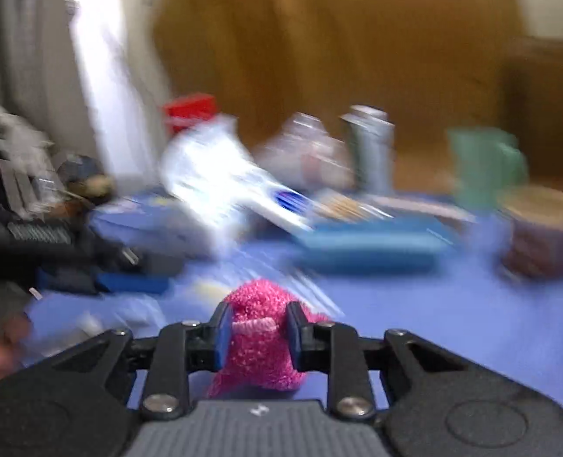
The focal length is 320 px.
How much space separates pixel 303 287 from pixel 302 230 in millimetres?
65

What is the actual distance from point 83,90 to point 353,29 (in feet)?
2.677

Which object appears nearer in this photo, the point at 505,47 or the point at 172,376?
the point at 172,376

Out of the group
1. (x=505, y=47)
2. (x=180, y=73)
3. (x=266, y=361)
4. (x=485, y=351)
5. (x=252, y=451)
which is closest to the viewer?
(x=252, y=451)

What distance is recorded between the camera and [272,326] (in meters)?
0.131

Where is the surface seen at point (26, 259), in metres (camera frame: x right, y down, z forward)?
(-0.146, 0.018, 0.145)

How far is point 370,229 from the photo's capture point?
0.299 meters

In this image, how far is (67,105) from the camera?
2.920 feet

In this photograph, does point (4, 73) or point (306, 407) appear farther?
point (4, 73)

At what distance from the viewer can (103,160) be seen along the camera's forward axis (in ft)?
2.893

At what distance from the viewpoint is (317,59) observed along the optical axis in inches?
19.40

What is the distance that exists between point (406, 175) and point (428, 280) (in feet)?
0.902

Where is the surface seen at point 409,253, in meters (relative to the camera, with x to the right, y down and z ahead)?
(0.107, 0.021, 0.257)

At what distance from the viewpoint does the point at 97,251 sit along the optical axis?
0.579ft

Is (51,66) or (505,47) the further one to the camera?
(51,66)

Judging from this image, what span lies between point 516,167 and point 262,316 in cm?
36.0

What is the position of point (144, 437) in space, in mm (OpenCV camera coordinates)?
(-23, 36, 45)

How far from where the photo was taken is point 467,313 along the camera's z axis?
8.46 inches

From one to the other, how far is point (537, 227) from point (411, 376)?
244 millimetres

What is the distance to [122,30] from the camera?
798 millimetres

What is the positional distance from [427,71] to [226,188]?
343 mm

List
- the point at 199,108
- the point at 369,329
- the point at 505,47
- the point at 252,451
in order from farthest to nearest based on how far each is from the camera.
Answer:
the point at 199,108 > the point at 505,47 > the point at 369,329 > the point at 252,451

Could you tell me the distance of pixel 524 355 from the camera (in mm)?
159
